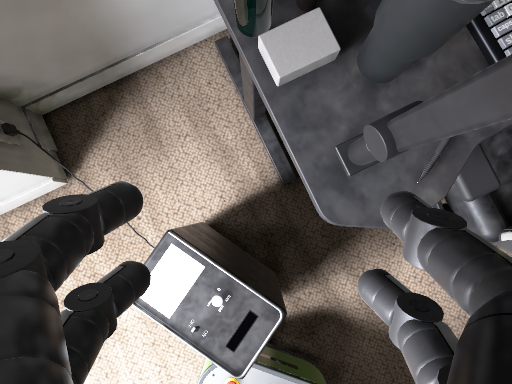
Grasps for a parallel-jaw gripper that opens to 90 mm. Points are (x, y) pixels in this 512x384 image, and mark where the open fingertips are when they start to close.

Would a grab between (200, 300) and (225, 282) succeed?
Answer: No

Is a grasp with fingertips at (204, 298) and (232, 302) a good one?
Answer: Yes

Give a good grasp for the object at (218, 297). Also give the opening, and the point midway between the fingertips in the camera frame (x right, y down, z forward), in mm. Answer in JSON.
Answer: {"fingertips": [[209, 300], [228, 298]], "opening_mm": 46, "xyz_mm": [-90, 258, 760]}

